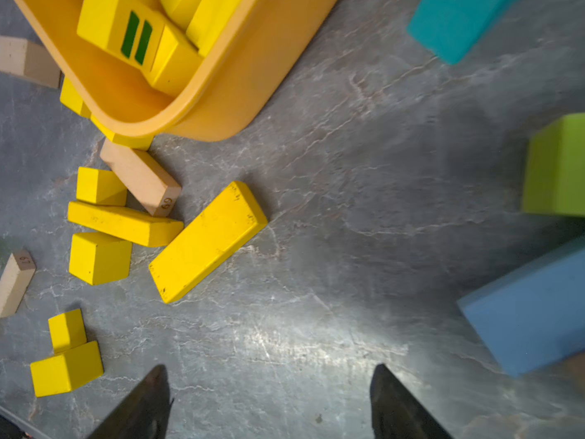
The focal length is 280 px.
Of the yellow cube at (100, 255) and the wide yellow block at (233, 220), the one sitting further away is the yellow cube.
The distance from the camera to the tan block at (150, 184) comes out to 19 cm.
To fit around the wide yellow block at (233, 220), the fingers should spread 3 cm.
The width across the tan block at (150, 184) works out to 3 cm.
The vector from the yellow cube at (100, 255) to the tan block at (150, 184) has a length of 6 cm.
